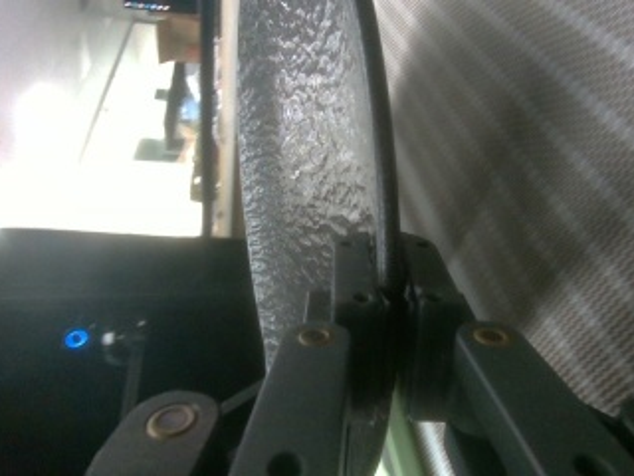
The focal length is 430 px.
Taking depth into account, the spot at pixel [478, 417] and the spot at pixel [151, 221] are 378 centimeters apart.
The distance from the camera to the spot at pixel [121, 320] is 152 centimeters.
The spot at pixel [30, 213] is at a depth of 340 centimeters.
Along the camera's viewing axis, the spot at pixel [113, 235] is 154 centimeters out.
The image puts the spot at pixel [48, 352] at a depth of 145 centimeters.
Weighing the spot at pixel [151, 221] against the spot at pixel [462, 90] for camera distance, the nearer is the spot at pixel [462, 90].
